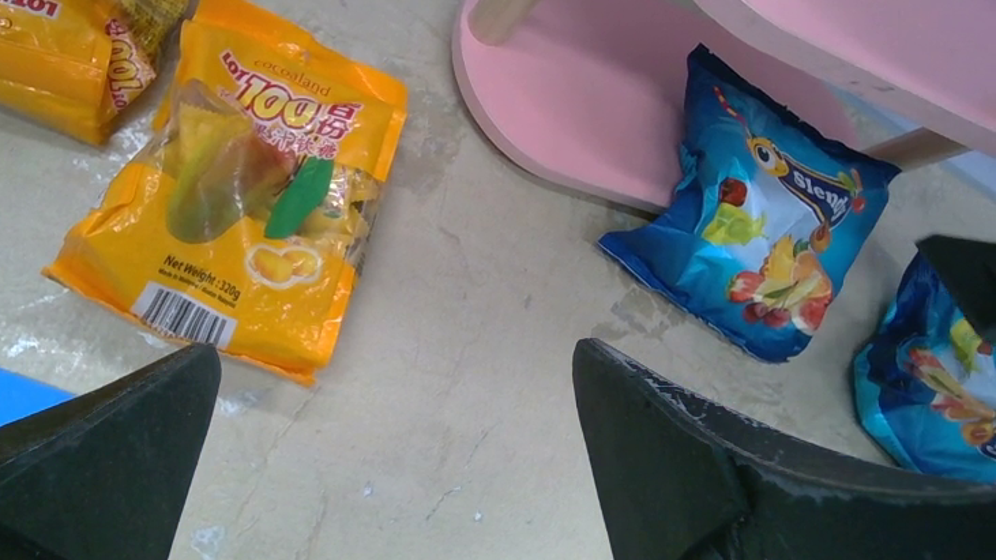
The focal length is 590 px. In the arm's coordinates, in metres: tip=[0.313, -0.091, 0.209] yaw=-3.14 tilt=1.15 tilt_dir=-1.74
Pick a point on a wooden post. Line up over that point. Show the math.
Wooden post: at (500, 19)
Where the gripper would land: (295, 387)
Offset right in the picture: about 0.108 m
Offset up in the picture: about 0.228 m
Picture right, in the arm's axes = (cos(yaw), sin(yaw)) = (cos(-3.14), sin(-3.14)) = (-1.000, -0.002)
Picture up, in the arm's axes = (-sin(yaw), cos(yaw)) = (0.002, -1.000)
Move = offset right * picture right + offset up * picture up = 0.108 * (-1.000, -0.002) + 0.228 * (0.002, -1.000) = (-0.108, -0.228) m
Goal = tip + move = (0.313, -0.091) + (-0.108, -0.228) = (0.205, -0.319) m
Length of the move = sqrt((-0.108)^2 + (-0.228)^2) = 0.252 m
Lined up already (within 0.02 m)? 0.252 >= 0.02, so no
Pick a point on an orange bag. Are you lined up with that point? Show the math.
Orange bag: at (30, 15)
Where the gripper would land: (295, 387)
Offset right in the picture: about -0.137 m
Offset up in the picture: about 0.163 m
Picture right, in the arm's axes = (cos(yaw), sin(yaw)) = (cos(-3.14), sin(-3.14)) = (-1.000, -0.002)
Picture up, in the arm's axes = (-sin(yaw), cos(yaw)) = (0.002, -1.000)
Move = offset right * picture right + offset up * picture up = -0.137 * (-1.000, -0.002) + 0.163 * (0.002, -1.000) = (0.137, -0.163) m
Goal = tip + move = (0.313, -0.091) + (0.137, -0.163) = (0.450, -0.254) m
Length of the move = sqrt(0.137^2 + (-0.163)^2) = 0.213 m
Lined up (within 0.02 m)? 0.213 >= 0.02, so no
